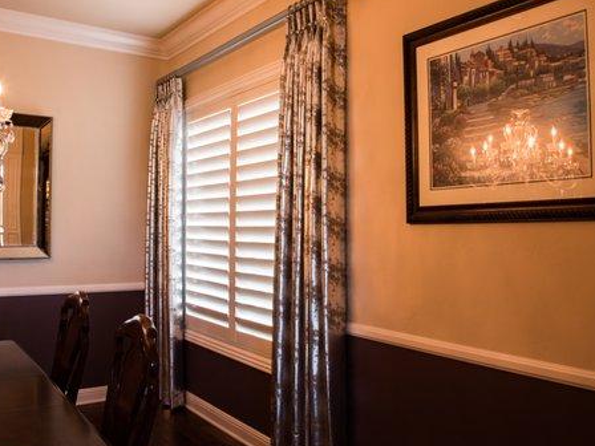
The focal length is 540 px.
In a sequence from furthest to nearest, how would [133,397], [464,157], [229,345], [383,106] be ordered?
[229,345], [383,106], [464,157], [133,397]

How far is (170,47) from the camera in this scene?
4397mm

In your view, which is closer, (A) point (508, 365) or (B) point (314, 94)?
(A) point (508, 365)

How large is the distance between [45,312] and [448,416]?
311 centimetres

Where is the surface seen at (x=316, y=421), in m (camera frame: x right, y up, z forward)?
(0.09, -0.89, 2.46)

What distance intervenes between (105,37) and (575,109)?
145 inches

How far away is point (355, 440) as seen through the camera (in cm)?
250

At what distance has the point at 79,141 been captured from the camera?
4.21 metres

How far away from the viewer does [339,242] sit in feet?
8.41

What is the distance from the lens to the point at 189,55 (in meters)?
4.18

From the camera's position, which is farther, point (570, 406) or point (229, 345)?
point (229, 345)

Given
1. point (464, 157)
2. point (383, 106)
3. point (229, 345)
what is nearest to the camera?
point (464, 157)

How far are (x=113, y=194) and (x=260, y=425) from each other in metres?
2.18

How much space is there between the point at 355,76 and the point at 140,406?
1743mm

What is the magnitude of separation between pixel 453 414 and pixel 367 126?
1283 mm

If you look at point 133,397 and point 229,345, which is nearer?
point 133,397

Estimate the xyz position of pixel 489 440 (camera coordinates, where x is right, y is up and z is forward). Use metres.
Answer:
(0.69, -0.78, 1.94)

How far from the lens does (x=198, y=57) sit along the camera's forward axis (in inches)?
157

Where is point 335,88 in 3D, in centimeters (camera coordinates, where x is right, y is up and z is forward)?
(18, 65, 259)

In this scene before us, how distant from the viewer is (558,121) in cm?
172

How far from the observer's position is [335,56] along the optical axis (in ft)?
8.55

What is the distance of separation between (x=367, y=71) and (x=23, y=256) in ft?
9.40

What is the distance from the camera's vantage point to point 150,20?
402 centimetres
